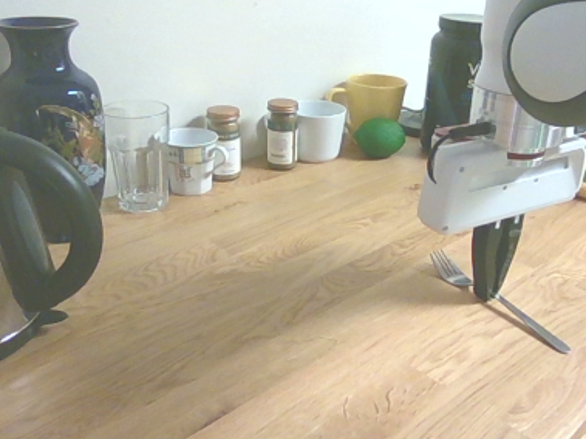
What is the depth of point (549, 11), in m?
0.397
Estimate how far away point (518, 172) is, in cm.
57.8
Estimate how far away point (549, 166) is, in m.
0.600
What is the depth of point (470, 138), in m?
0.545
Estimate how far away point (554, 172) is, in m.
0.604
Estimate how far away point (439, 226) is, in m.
0.548
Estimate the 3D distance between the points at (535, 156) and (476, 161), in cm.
6.3
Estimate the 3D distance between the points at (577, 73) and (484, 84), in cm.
15.4
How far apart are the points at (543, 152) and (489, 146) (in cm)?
5.9
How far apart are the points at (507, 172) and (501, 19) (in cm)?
14.1
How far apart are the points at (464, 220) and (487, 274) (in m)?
0.094
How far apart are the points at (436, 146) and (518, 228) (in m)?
0.155
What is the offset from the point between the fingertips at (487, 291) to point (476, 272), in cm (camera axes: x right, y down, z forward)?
-1.4, -2.1, -1.0
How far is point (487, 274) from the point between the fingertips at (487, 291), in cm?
3.4
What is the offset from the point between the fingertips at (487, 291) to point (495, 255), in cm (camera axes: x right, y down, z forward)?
-0.1, -4.1, -3.3
